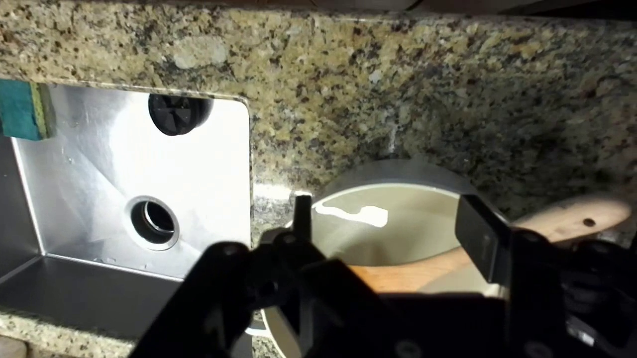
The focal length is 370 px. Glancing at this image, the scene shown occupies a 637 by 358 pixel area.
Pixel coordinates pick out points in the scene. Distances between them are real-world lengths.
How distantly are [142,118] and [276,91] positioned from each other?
336 mm

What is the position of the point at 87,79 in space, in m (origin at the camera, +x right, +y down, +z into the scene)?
(-0.266, -0.115, 0.416)

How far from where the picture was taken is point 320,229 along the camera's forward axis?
0.398 metres

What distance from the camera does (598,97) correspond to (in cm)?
31.6

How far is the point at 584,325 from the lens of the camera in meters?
0.116

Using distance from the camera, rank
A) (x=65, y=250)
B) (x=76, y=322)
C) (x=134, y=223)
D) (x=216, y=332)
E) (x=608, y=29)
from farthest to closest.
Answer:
(x=65, y=250), (x=134, y=223), (x=76, y=322), (x=608, y=29), (x=216, y=332)

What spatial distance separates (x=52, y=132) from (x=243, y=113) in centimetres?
47.2

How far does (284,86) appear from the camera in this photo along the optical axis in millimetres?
370

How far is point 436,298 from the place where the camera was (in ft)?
0.316

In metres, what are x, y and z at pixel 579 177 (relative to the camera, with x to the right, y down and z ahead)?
(0.242, -0.002, 0.342)

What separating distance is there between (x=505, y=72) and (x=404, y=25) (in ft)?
0.327

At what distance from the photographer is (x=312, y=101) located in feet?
1.215

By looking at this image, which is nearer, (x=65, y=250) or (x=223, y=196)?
(x=223, y=196)

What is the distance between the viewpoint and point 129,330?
585 mm

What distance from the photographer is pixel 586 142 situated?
0.331m

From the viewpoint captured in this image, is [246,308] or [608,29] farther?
[608,29]

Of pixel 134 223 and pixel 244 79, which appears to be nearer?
pixel 244 79

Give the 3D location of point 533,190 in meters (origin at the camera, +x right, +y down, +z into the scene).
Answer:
(0.207, 0.011, 0.355)

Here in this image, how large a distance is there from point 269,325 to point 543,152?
0.303 meters

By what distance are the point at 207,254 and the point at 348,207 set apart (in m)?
0.283

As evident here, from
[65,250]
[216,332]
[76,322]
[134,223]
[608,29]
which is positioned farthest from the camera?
[65,250]

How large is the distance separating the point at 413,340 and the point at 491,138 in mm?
318

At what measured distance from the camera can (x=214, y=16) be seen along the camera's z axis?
1.184 feet
